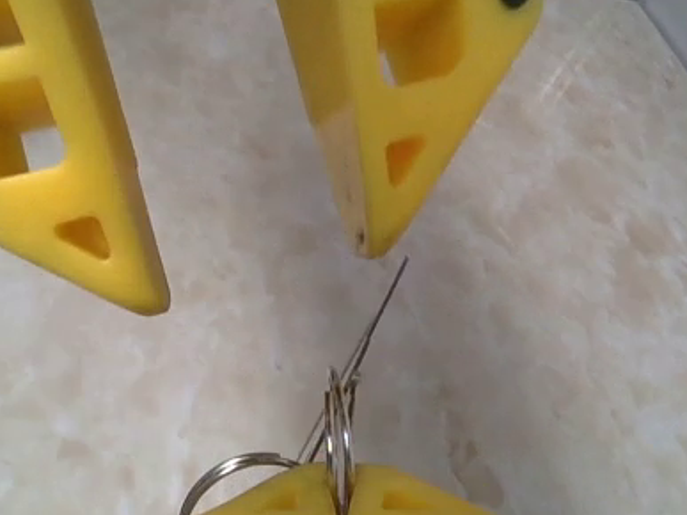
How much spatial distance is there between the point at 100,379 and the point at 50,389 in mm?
24

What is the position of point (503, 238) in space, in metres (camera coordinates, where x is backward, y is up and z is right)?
(-0.513, 0.014, 0.117)

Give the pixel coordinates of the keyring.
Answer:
(338, 430)

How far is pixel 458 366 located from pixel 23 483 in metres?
0.249

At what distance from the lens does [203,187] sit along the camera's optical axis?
45.2 cm

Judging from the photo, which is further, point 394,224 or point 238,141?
point 238,141

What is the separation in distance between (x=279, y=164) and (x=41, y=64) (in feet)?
1.373

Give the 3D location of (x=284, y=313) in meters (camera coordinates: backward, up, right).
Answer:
(-0.418, -0.033, -0.035)

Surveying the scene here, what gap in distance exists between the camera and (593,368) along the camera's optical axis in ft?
1.541

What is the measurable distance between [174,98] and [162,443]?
0.250 meters

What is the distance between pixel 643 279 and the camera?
1.761 ft

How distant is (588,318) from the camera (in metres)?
0.494

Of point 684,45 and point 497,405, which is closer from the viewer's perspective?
point 497,405

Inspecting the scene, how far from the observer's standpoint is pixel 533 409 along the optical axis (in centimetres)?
43.5

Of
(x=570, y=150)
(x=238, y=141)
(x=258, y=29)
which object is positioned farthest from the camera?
(x=570, y=150)

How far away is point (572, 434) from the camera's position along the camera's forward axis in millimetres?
434

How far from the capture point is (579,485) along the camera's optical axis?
0.413 m

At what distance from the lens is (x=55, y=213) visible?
0.256ft
